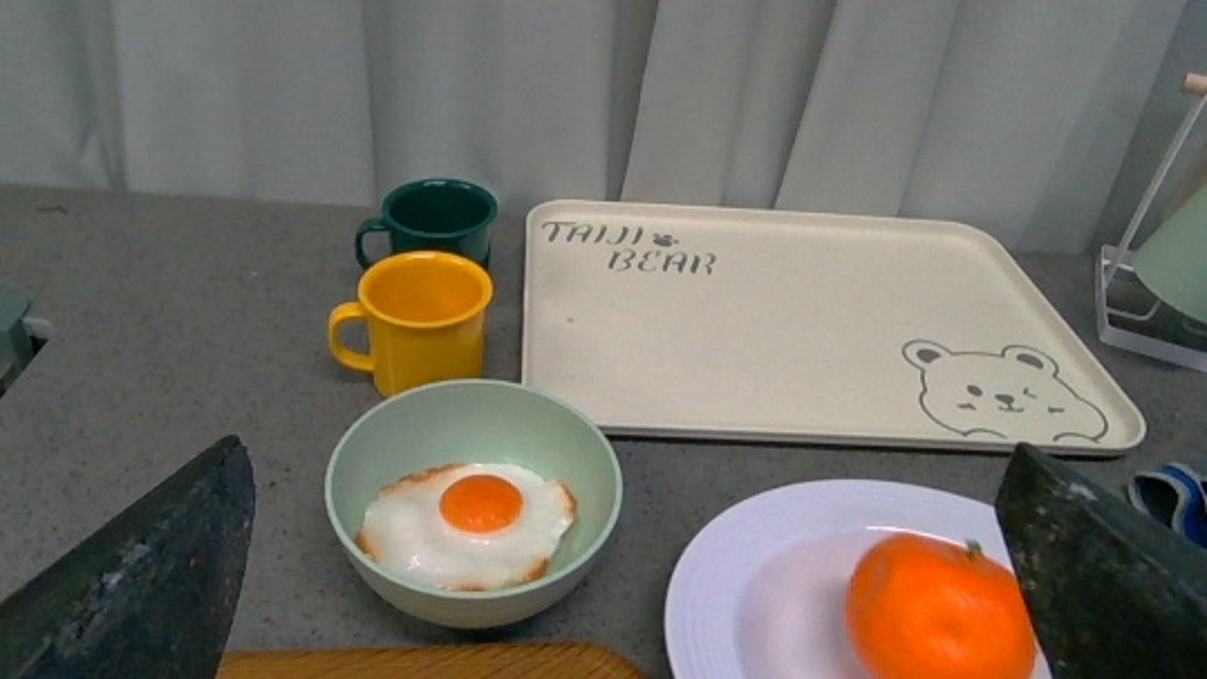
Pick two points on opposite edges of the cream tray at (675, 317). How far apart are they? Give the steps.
Actual span ≈ 38.4 cm
Edges: (525, 314), (1079, 341)
Apparent span = √((1079 − 525)² + (341 − 314)²) = 555 px
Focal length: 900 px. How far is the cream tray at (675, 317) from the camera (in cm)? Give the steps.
Distance = focal length × actual span ÷ apparent span = 900 × 38.4 ÷ 555 = 62.3 cm
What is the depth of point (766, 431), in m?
0.515
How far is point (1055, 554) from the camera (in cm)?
8.9
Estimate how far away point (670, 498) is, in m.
0.483
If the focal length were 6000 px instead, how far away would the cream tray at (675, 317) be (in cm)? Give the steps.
Distance = focal length × actual span ÷ apparent span = 6000 × 38.4 ÷ 555 = 415.1 cm
